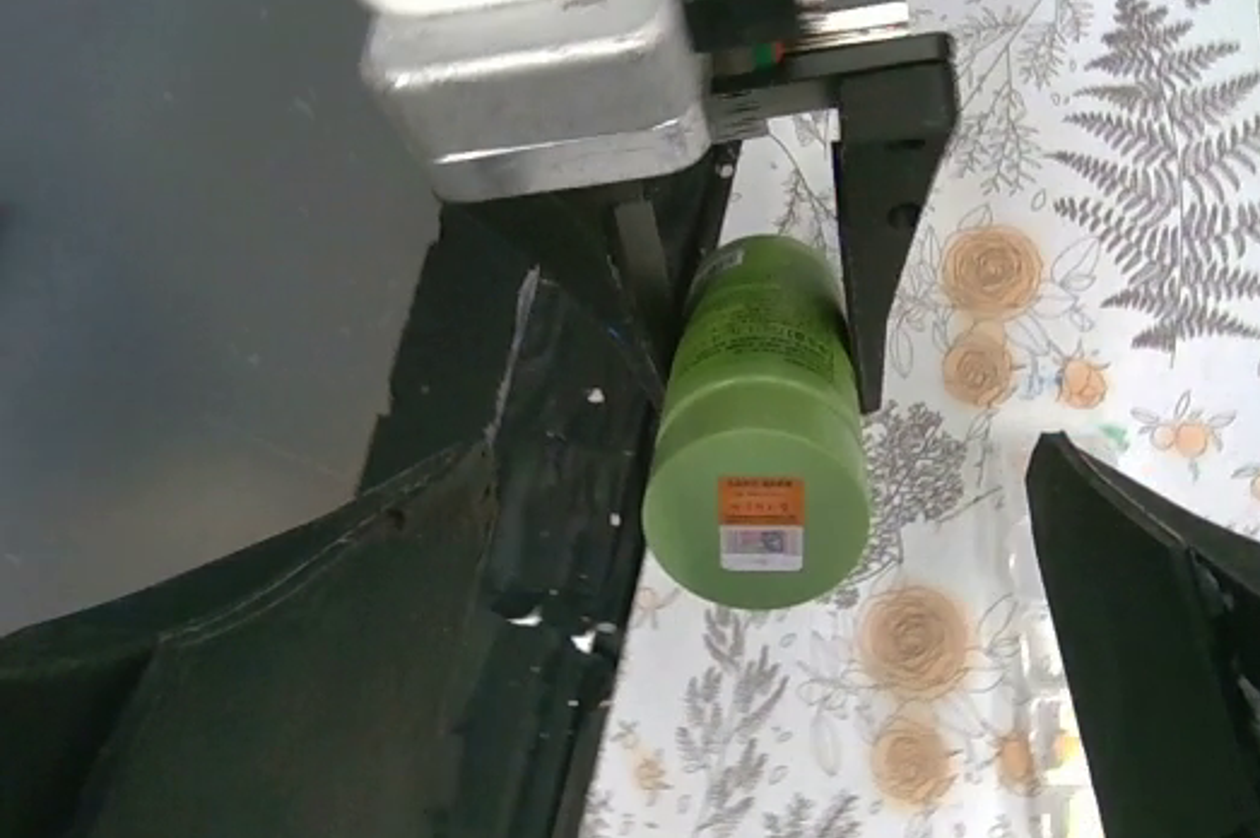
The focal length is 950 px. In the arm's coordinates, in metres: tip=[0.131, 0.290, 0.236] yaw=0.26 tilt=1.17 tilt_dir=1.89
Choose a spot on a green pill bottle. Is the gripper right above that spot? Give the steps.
Green pill bottle: at (757, 514)
Spot straight below the gripper: (804, 506)
Error right in the picture ≈ -0.011 m
Error up in the picture ≈ -0.001 m
Picture right, in the arm's axes = (cos(yaw), sin(yaw)) = (cos(0.26), sin(0.26)) = (0.966, 0.257)
Picture up, in the arm's axes = (-sin(yaw), cos(yaw)) = (-0.257, 0.966)
Move = error right · picture right + error up · picture up = -0.011 · (0.966, 0.257) + (-0.001) · (-0.257, 0.966) = (-0.010, -0.004) m
New position = tip + move = (0.131, 0.290) + (-0.010, -0.004) = (0.121, 0.286) m
Length of the move = √((-0.010)² + (-0.004)²) = 0.011 m
Lined up (within 0.02 m)? 0.011 < 0.02, so yes
